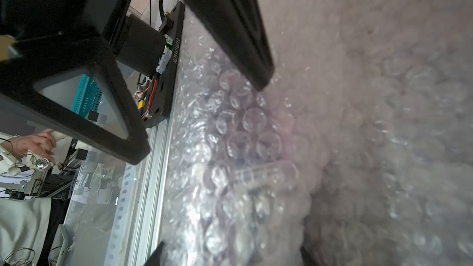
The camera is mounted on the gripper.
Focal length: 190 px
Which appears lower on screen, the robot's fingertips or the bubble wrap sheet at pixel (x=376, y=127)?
the robot's fingertips
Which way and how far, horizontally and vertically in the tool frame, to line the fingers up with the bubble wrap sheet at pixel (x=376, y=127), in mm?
right: 61 mm, up: 55 mm
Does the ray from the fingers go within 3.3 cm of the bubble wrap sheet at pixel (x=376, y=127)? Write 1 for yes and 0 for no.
0
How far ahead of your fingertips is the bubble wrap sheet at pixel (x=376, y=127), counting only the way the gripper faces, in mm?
11 mm
